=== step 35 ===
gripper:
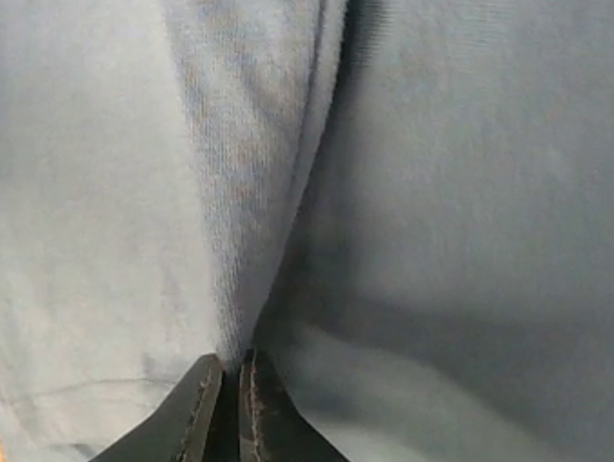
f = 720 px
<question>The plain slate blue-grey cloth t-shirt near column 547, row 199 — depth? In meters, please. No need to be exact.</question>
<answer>0.12 metres</answer>
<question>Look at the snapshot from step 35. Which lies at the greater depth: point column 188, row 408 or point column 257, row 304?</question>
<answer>Point column 257, row 304</answer>
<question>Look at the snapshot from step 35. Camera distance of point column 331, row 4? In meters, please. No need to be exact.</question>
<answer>0.12 metres</answer>
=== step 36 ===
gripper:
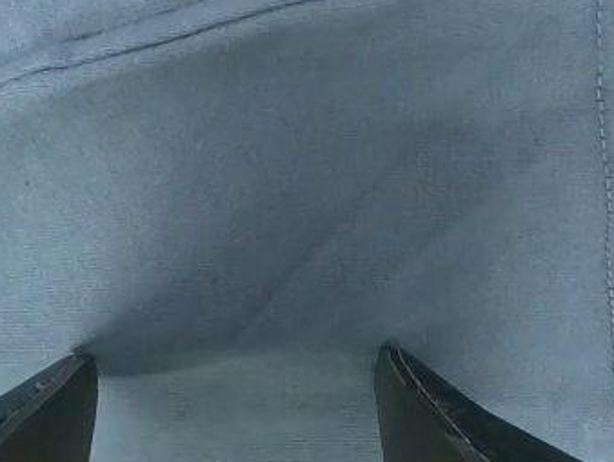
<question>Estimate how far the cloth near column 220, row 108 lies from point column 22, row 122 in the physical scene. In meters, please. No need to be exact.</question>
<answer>0.04 metres</answer>
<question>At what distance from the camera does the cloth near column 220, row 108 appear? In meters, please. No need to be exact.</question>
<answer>0.13 metres</answer>
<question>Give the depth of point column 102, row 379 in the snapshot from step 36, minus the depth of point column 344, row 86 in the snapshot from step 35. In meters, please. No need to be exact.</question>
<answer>0.03 metres</answer>
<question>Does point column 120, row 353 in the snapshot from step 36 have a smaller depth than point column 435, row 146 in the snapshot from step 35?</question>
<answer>No</answer>
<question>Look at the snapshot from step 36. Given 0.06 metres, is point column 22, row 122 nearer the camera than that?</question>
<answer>No</answer>
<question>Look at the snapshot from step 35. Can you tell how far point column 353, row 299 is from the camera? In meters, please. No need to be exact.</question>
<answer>0.15 metres</answer>
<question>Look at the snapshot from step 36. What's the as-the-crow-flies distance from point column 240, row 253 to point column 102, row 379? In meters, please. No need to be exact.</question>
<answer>0.04 metres</answer>
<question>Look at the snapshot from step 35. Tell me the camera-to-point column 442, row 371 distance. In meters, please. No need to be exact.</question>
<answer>0.14 metres</answer>
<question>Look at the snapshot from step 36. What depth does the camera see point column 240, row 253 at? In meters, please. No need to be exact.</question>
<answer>0.14 metres</answer>
